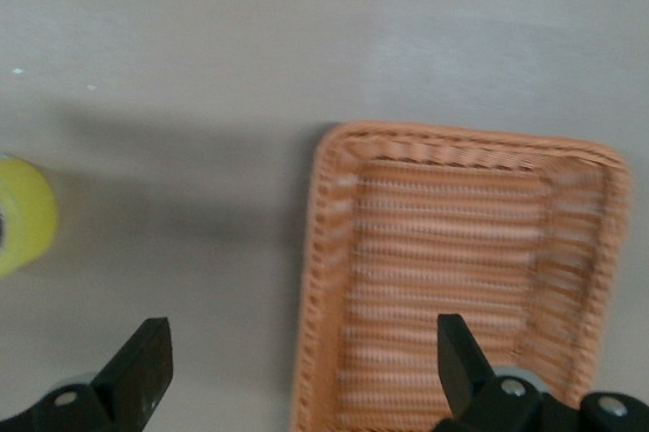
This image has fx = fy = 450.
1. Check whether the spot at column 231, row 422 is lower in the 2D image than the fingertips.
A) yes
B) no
A)
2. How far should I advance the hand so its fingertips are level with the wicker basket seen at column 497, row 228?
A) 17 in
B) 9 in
B)
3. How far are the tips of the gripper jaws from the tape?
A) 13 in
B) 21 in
A)
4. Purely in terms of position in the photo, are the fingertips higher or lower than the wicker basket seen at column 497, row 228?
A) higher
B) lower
B)
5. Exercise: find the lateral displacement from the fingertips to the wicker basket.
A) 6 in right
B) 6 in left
A)
